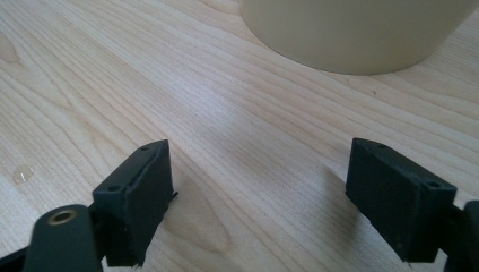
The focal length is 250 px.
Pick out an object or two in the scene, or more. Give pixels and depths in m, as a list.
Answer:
- small droplet (22,173): 0.107 m

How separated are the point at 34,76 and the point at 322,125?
6.18 inches

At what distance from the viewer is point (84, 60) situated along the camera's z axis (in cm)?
14.1

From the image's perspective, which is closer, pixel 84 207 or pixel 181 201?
pixel 84 207

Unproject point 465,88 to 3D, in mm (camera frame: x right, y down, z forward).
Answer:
(121, -26, 131)

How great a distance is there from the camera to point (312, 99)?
0.128 metres

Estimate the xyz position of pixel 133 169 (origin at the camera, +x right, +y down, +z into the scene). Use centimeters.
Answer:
(-2.9, 0.9, 6.7)

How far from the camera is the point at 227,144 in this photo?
114 mm

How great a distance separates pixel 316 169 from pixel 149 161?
7.1 centimetres

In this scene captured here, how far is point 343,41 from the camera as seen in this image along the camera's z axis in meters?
0.118

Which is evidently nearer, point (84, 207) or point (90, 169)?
point (84, 207)

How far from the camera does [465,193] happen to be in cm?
10.3

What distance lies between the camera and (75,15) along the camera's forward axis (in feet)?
0.530

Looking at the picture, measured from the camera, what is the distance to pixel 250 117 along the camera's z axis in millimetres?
122

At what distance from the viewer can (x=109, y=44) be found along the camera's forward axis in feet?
0.484

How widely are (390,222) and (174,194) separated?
0.077m

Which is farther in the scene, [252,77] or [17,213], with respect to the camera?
[252,77]

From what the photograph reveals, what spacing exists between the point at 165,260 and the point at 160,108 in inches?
2.75
